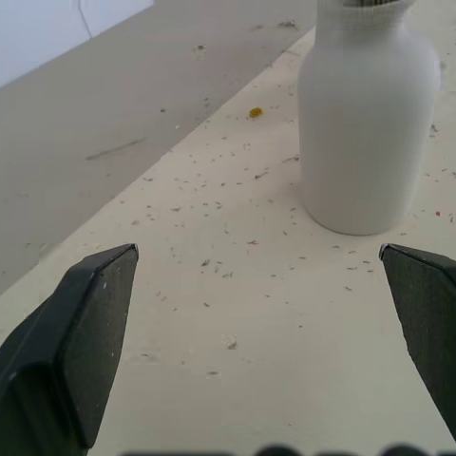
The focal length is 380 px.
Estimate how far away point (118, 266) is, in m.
0.088
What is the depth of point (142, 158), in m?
0.370
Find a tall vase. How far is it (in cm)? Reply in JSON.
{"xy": [370, 73], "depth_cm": 18.2}
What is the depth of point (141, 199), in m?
0.326
